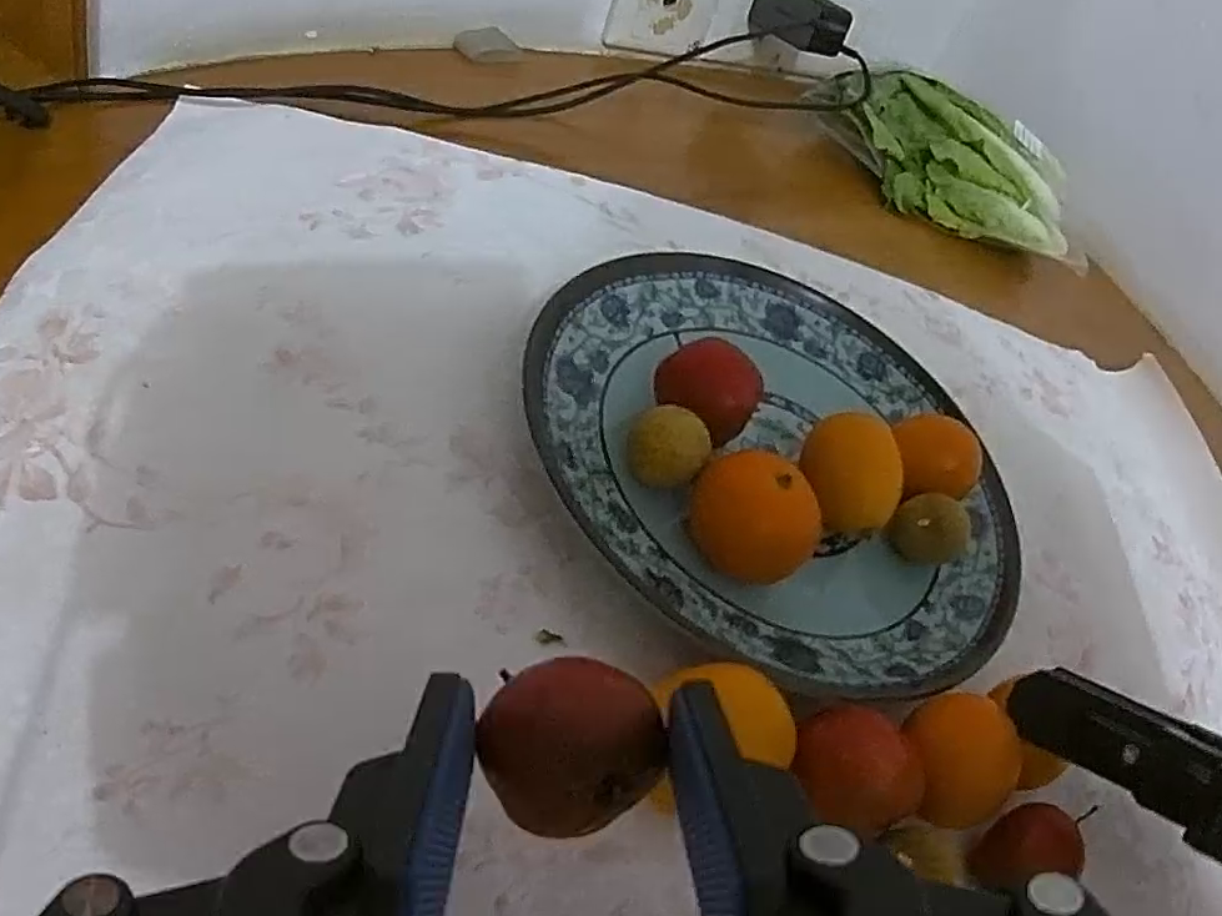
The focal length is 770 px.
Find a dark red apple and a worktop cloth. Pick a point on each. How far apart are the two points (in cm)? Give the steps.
Dark red apple: pixel (571, 739), depth ≈ 11.4 cm
Worktop cloth: pixel (224, 479), depth ≈ 18.0 cm
Gap across the image ≈ 9.6 cm
Depth gap = 18.0 - 11.4 = 6.6 cm
Straight-line distance = √(gap across the image² + depth gap²) = √(9.6² + 6.6²) = 11.6 cm
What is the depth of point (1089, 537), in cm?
27.6
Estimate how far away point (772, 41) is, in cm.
51.0
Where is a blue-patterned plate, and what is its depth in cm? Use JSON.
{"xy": [861, 620], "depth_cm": 20.5}
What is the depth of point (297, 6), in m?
0.34
